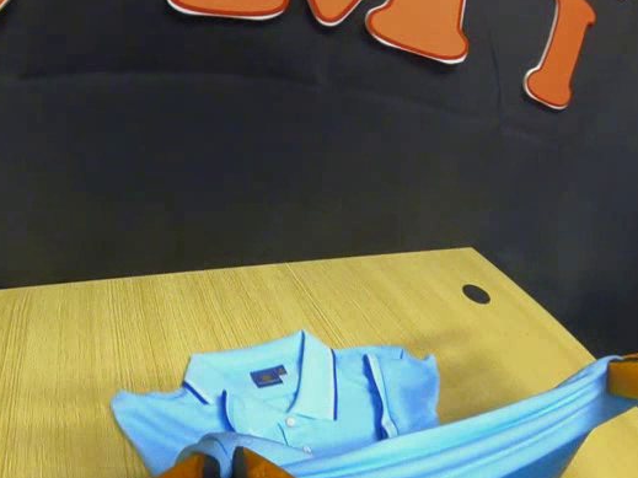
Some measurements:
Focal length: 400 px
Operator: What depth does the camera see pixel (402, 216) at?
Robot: 0.605m
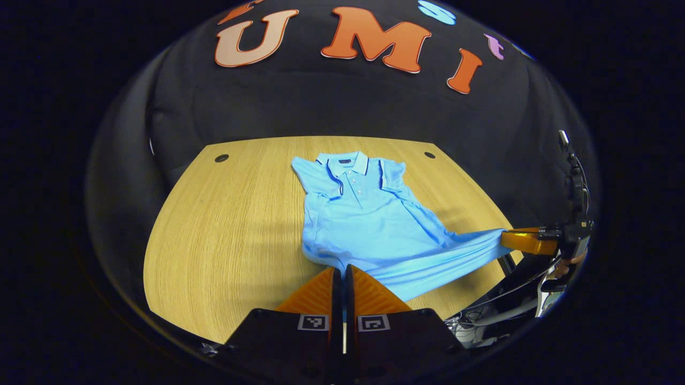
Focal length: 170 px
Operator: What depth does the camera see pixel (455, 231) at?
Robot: 0.362m
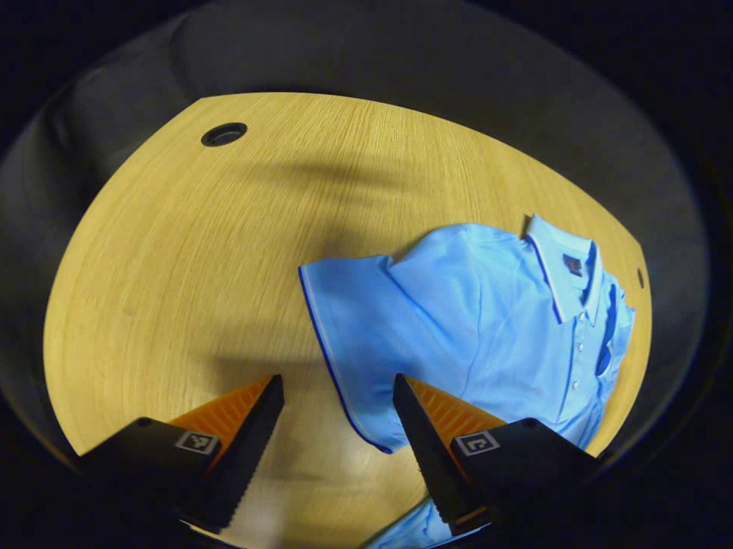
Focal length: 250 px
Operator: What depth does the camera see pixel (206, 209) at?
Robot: 0.153m
